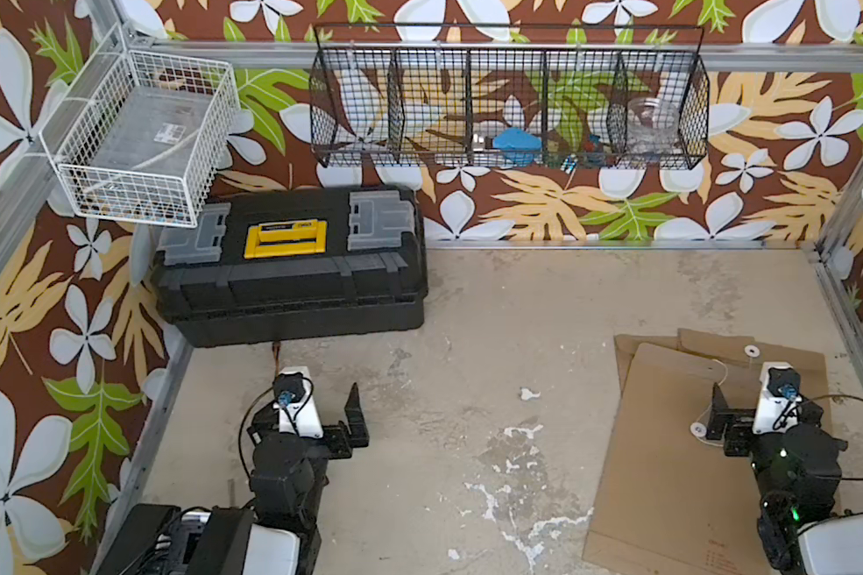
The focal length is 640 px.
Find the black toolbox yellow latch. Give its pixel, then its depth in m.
(284, 263), 0.977 m
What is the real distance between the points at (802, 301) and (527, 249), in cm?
50.7
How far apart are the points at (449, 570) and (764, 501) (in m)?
0.409
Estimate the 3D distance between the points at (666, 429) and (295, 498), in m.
0.555
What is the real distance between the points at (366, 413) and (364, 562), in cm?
22.7
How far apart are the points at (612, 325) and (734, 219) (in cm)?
34.1
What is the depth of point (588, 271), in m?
1.198
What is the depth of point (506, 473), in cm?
94.0
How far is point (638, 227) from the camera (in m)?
1.243
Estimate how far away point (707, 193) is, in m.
1.185
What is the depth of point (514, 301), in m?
1.149
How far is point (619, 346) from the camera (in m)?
1.073
